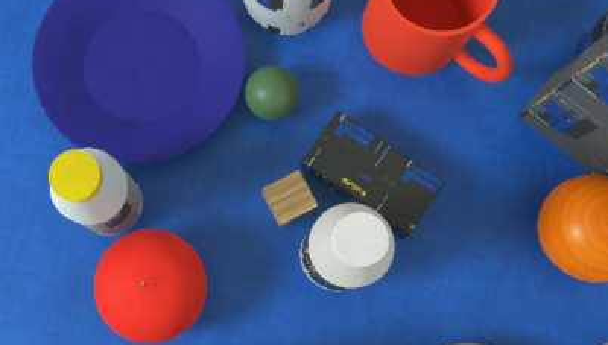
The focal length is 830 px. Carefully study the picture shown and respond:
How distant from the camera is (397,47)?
0.586 m

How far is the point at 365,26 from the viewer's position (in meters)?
0.621

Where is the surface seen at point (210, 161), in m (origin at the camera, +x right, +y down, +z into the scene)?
(-0.069, -0.008, 0.613)

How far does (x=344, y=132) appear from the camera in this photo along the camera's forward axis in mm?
593

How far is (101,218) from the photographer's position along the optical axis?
508 millimetres

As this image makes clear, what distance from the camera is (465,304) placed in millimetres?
609

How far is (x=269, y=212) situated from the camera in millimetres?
610

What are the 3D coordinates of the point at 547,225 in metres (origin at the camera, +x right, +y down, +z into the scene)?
(0.160, 0.034, 0.578)

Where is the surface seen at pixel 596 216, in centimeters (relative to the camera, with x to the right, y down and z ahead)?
(18.4, 2.7, 55.8)

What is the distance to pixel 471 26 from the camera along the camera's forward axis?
545 mm

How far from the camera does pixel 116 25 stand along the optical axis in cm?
62.1

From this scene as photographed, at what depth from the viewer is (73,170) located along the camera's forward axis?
1.551 feet
